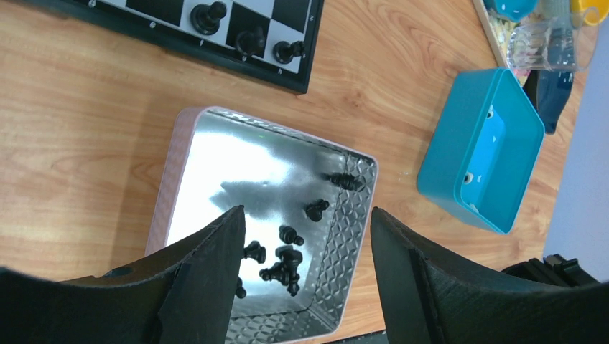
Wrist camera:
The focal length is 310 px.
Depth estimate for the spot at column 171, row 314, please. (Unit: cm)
Around 6.8 centimeters.

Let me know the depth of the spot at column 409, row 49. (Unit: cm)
Around 36.1 centimeters.

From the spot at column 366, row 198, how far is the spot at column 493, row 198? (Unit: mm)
Around 319 millimeters.

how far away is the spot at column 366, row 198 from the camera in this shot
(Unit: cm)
Around 29.4 centimeters.

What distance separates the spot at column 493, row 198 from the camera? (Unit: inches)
Around 19.7 inches.

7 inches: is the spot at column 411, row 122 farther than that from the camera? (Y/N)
Y.

